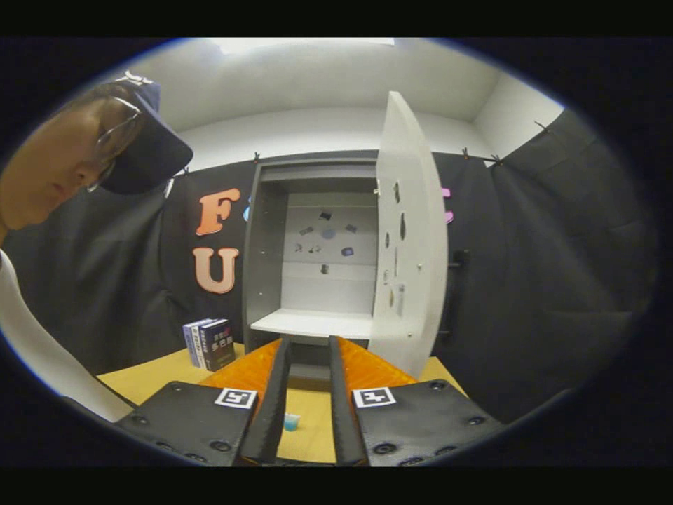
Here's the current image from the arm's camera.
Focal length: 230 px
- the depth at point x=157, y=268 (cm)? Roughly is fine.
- 107 cm
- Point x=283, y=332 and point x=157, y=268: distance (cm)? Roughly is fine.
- 102 cm
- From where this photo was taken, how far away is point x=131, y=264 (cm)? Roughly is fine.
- 89 cm
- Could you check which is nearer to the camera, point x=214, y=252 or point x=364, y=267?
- point x=364, y=267
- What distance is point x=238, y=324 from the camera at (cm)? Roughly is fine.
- 104 cm
